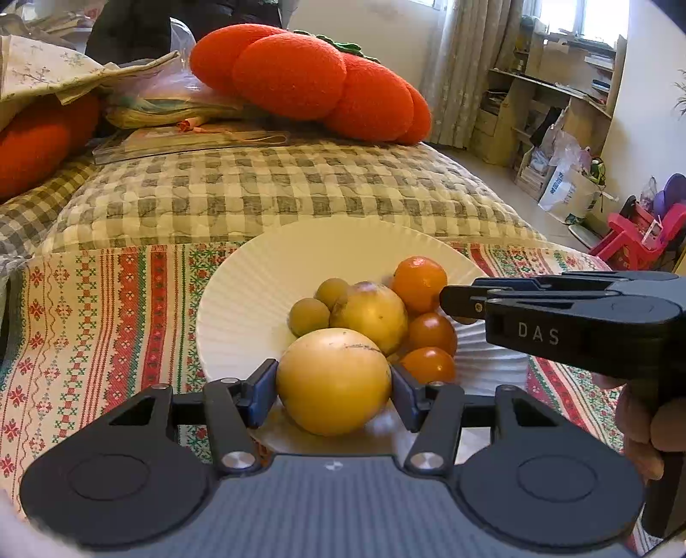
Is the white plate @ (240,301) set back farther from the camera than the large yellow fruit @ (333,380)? Yes
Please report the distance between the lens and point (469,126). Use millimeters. The depth is 1929 mm.
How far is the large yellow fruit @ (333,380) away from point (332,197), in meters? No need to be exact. My estimate is 0.20 m.
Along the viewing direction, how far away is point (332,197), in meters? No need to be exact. 0.28 m.
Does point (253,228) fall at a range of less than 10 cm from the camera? No
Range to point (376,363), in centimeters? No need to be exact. Point (376,363) sits about 13 cm away.
